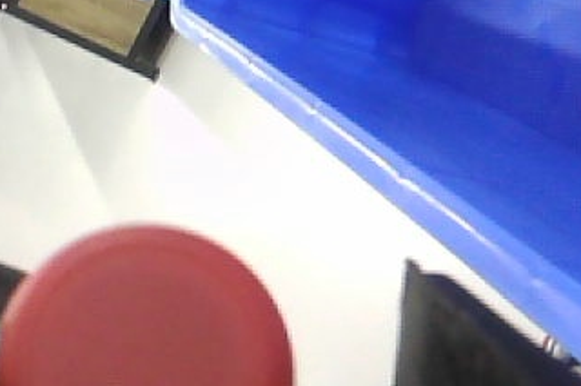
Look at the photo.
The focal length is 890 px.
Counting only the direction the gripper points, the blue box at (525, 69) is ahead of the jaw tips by 35.5cm.
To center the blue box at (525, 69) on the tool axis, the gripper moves 18.8cm right and 7.9cm down.
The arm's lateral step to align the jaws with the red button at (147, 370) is 0.4cm left.
